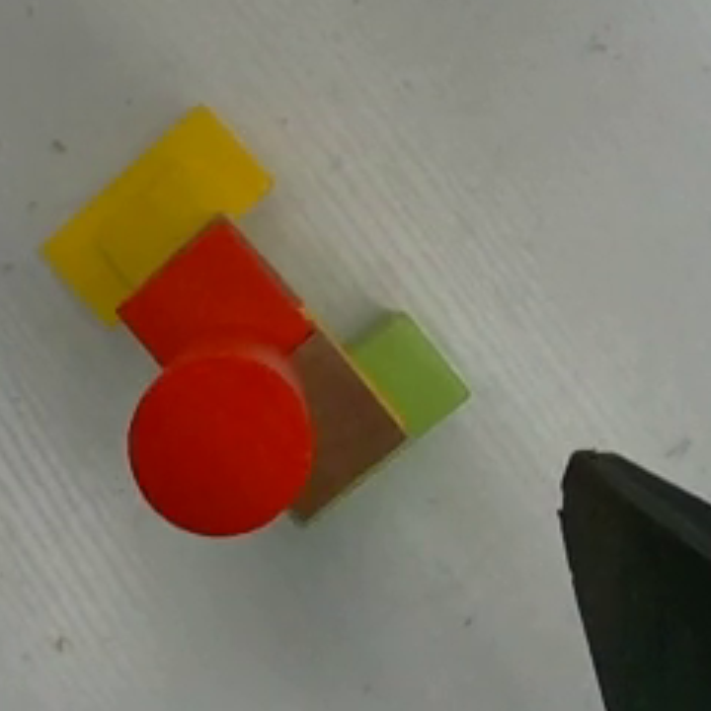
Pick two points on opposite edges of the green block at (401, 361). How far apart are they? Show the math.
Real span ≈ 2.7 cm
Edge pixels: (373, 324), (444, 419)
Span in the image = √((444 − 373)² + (419 − 324)²) = 119 px
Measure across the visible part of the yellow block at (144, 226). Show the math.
Real span ≈ 4.8 cm
Edge pixels: (75, 290), (238, 143)
Span in the image = √((238 − 75)² + (290 − 143)²) = 219 px
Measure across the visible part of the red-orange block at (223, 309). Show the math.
Real span ≈ 2.5 cm
Edge pixels: (163, 363), (270, 269)
Span in the image = √((270 − 163)² + (363 − 269)²) = 142 px
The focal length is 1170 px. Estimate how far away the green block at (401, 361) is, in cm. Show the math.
Distance = focal length × real span / span in the image = 1170 × 2.7 / 119 = 26.5 cm
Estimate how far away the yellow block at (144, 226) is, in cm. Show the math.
Distance = focal length × real span / span in the image = 1170 × 4.8 / 219 = 25.6 cm
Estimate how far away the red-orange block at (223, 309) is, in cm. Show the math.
Distance = focal length × real span / span in the image = 1170 × 2.5 / 142 = 20.6 cm
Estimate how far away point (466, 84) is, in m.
0.278
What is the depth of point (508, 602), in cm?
28.6
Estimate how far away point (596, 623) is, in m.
0.137
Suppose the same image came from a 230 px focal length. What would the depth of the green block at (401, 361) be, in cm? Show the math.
Distance = focal length × real span / span in the image = 230 × 2.7 / 119 = 5.2 cm
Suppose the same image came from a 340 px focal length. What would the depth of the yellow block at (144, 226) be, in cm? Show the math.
Distance = focal length × real span / span in the image = 340 × 4.8 / 219 = 7.5 cm
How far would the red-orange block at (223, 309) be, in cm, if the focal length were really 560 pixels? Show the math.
Distance = focal length × real span / span in the image = 560 × 2.5 / 142 = 9.9 cm
